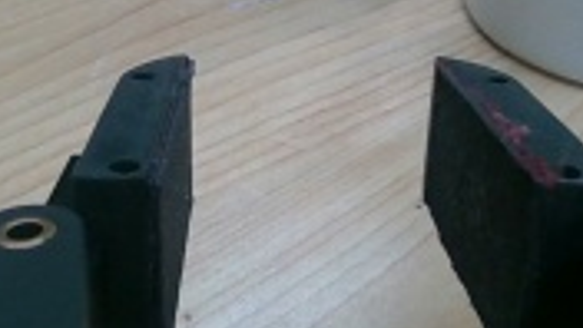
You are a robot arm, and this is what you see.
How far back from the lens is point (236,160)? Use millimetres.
179 mm
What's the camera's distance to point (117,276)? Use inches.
3.0 in
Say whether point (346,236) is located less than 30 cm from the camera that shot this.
yes
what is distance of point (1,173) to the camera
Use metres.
0.172 m
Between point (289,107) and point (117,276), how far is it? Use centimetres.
11.9 cm
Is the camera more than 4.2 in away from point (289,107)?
yes
